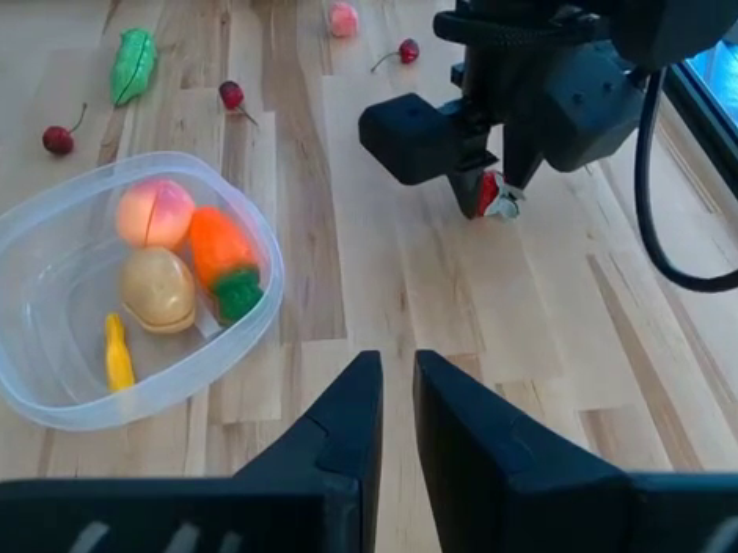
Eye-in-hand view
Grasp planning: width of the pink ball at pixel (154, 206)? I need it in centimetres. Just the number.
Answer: 4.7
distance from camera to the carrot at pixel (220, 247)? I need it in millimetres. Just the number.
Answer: 321
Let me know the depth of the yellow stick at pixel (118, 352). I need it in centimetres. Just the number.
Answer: 31.2
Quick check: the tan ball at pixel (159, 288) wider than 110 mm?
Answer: No
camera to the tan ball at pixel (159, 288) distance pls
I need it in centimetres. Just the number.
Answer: 30.3
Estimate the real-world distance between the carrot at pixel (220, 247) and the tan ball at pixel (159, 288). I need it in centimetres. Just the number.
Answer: 4.5
